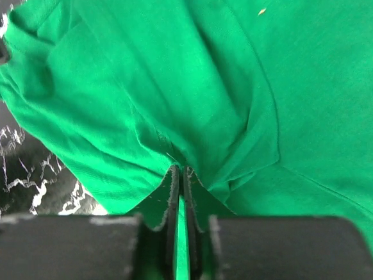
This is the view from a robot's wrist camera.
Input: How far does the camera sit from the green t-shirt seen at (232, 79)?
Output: Roughly 15.8 cm from the viewpoint.
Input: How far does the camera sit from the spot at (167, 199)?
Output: Roughly 9.6 cm from the viewpoint.
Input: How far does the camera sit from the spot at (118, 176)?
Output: Roughly 19.6 cm from the viewpoint.
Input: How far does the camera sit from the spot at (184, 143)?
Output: Roughly 16.6 cm from the viewpoint.
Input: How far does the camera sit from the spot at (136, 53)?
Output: Roughly 17.6 cm from the viewpoint.
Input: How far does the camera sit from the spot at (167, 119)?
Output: Roughly 17.2 cm from the viewpoint.
